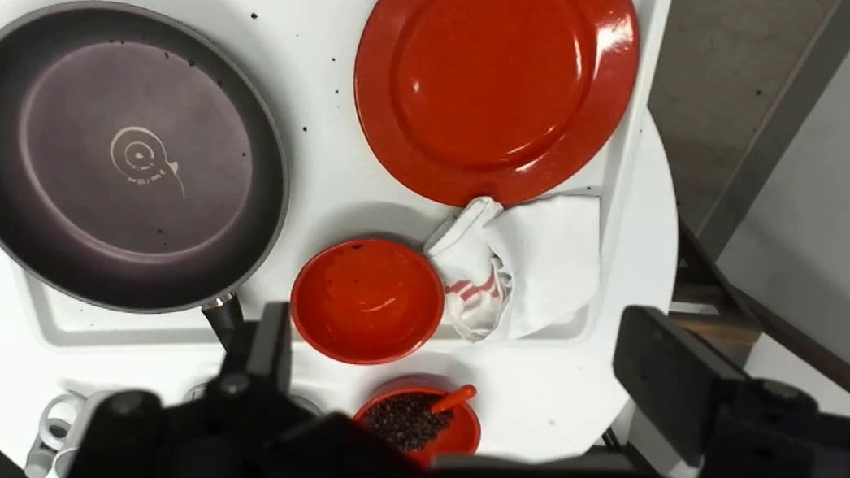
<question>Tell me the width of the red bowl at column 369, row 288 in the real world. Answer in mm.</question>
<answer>about 163 millimetres</answer>
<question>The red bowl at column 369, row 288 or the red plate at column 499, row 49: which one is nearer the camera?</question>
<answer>the red plate</answer>
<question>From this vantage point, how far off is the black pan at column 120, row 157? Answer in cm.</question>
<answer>about 61.1 centimetres</answer>
